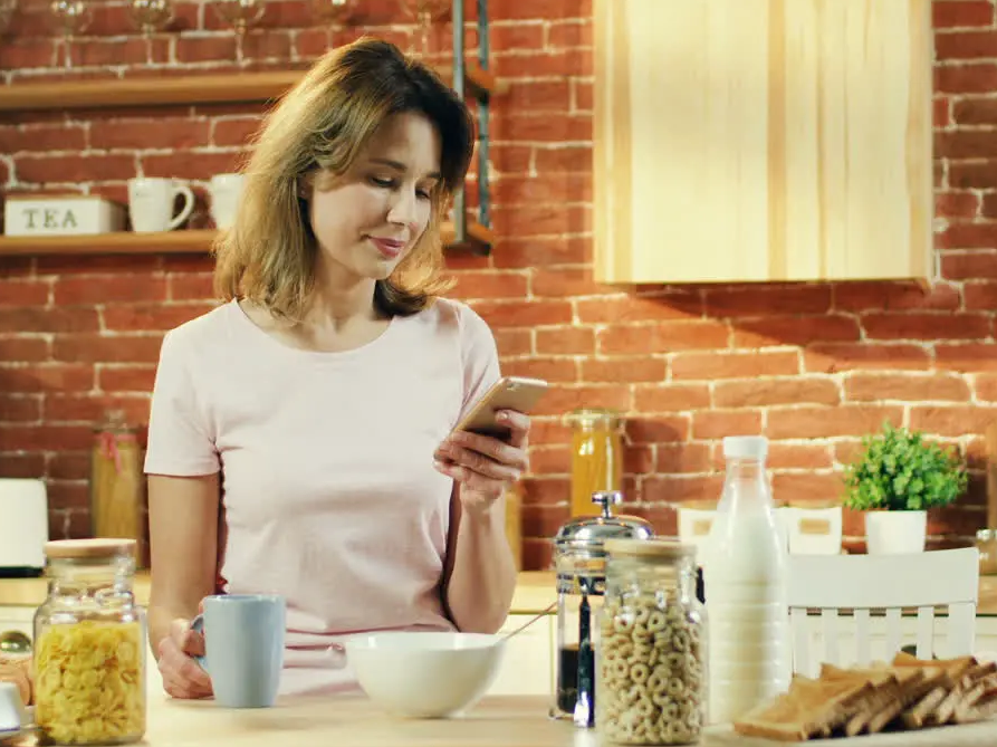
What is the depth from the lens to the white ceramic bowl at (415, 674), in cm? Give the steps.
Edge pixels: (347, 665), (499, 665)
Real span parallel to the image plane ≈ 14.7 cm
Apparent span = 499 - 347 = 152 px
Focal length ≈ 1700 px
Distance = focal length * real span / apparent span = 1700 * 14.7 / 152 = 164.4 cm
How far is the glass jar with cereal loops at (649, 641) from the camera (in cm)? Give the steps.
Edge pixels: (651, 539), (649, 745)
Real span parallel to the image plane ≈ 17.8 cm
Apparent span = sqrt((651 - 649)^2 + (745 - 539)^2) = 206 px
Distance = focal length * real span / apparent span = 1700 * 17.8 / 206 = 146.9 cm
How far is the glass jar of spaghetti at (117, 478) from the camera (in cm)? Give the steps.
Edge pixels: (110, 411), (138, 565)
Real span parallel to the image plane ≈ 36.5 cm
Apparent span = sqrt((138 - 110)^2 + (565 - 411)^2) = 157 px
Distance = focal length * real span / apparent span = 1700 * 36.5 / 157 = 395.2 cm
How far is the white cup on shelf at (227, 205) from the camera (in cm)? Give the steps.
Edge pixels: (224, 173), (224, 230)
Real span parallel to the image plane ≈ 12.9 cm
Apparent span = 230 - 173 = 57 px
Distance = focal length * real span / apparent span = 1700 * 12.9 / 57 = 384.7 cm
